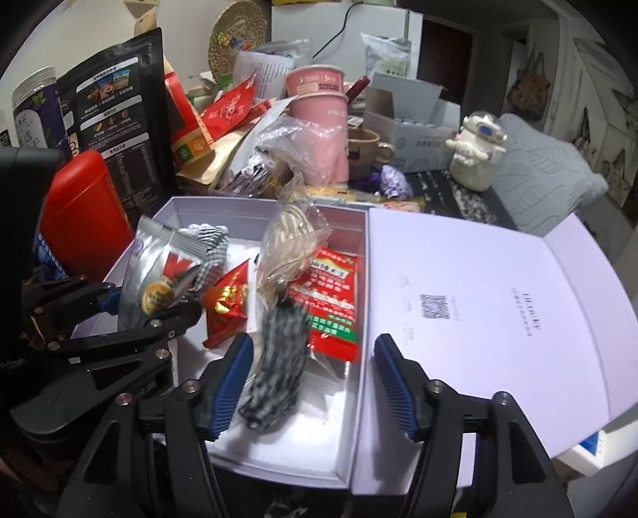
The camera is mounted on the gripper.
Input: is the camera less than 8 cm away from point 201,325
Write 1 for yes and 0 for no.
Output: 0
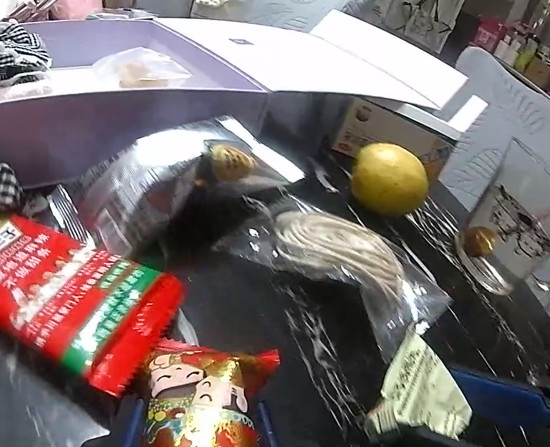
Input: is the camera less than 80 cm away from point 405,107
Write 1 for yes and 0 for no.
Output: 1
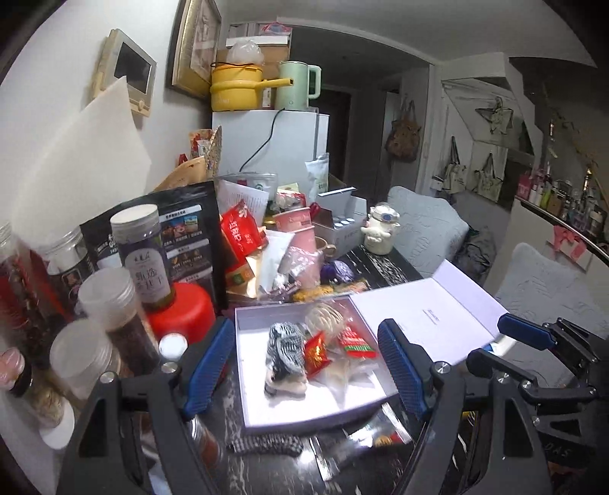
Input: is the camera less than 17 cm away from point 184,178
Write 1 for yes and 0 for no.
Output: 0
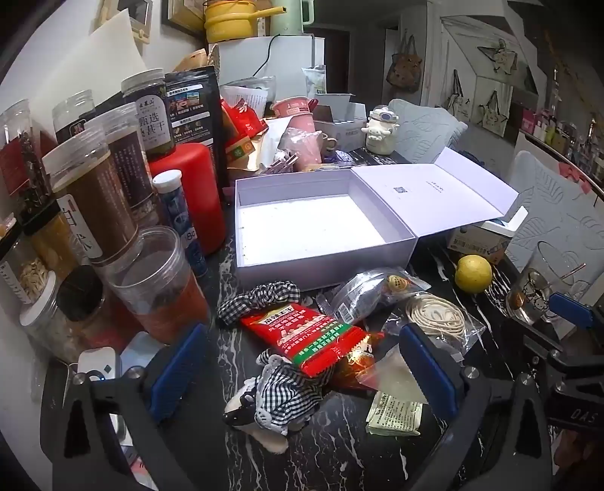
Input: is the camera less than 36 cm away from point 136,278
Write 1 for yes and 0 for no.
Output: 1
